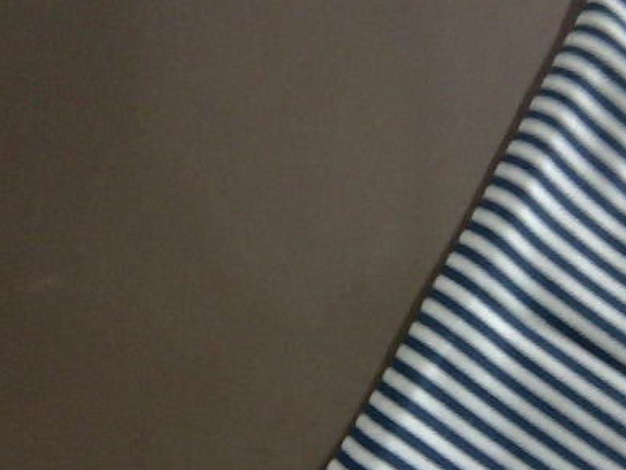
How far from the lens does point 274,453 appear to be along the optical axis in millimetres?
175

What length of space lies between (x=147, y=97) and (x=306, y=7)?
45 mm

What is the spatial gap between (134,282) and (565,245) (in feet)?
0.346

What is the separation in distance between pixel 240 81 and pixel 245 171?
0.022m

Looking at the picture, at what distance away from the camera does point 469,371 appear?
0.593 feet

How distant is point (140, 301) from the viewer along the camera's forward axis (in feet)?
0.579

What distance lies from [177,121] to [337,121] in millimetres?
38

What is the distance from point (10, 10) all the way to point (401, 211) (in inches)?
4.17

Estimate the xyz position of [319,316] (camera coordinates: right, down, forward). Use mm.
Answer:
(2, 19, 179)

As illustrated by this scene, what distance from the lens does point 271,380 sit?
17.7cm

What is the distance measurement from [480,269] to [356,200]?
1.36 inches

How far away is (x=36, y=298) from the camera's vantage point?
175mm

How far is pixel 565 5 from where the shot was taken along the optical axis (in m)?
0.189

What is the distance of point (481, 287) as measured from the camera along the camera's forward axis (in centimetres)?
18.2

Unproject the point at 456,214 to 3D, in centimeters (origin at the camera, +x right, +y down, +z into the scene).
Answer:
(3.5, -0.5, 18.3)

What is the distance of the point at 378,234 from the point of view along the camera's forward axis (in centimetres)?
18.1

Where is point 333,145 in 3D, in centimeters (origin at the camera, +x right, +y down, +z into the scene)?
(0.5, -2.2, 18.2)

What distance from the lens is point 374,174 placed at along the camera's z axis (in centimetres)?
18.2
